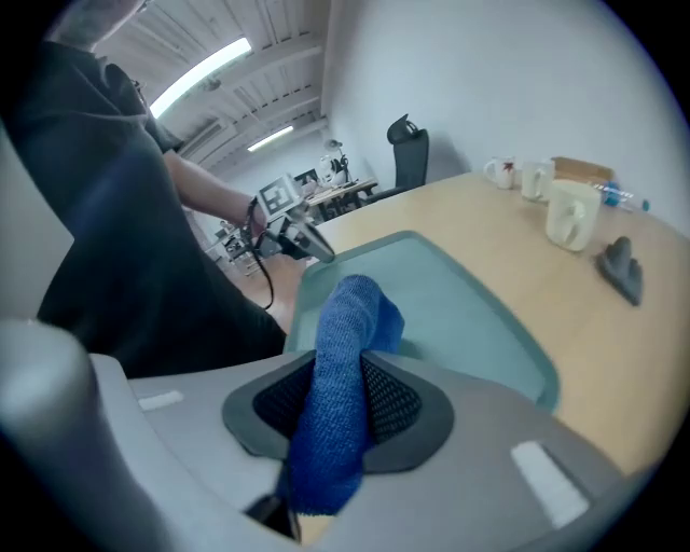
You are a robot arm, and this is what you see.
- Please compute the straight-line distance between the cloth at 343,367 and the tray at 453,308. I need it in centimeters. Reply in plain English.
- A string stretched from the cloth at 343,367 to the tray at 453,308 would measure 14.3cm.
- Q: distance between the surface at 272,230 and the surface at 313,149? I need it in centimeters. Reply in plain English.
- Measured point to point, the surface at 272,230 and the surface at 313,149 are 442.8cm apart.
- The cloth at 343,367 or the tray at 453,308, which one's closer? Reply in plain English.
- Looking at the tray at 453,308 and the cloth at 343,367, what sits nearer the lens is the cloth.
